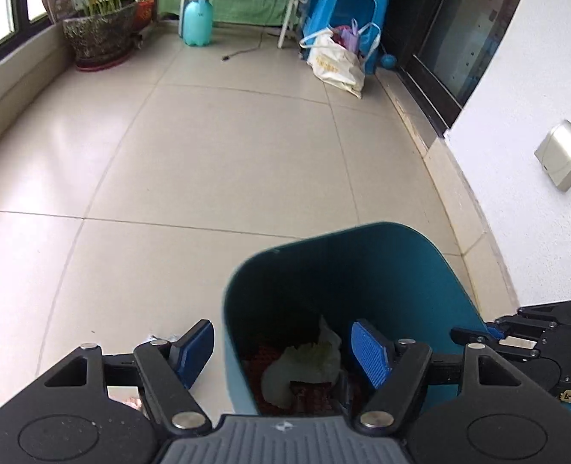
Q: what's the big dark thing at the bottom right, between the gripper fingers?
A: it's an open dark teal plastic bin with some stuff inside.
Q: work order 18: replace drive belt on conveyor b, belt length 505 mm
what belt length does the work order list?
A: 505 mm
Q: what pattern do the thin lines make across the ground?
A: a grid of large tiles
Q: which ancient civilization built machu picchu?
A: the inca
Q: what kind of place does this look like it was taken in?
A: it looks like an indoor room in a home.
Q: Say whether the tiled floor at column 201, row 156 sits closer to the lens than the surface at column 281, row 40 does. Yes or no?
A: yes
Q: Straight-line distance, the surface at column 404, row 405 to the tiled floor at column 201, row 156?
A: That's roughly 73.9 cm.
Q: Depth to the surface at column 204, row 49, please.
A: Depth: 115.4 cm.
